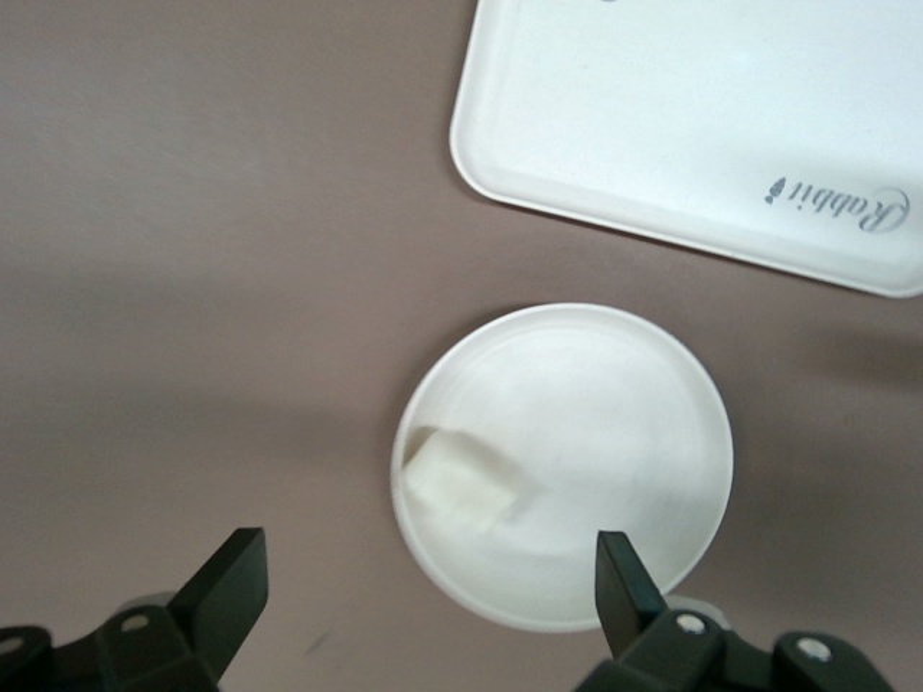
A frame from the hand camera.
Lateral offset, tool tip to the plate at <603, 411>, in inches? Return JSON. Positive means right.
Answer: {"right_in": 3.6}
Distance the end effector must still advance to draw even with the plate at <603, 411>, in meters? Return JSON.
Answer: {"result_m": 0.173}
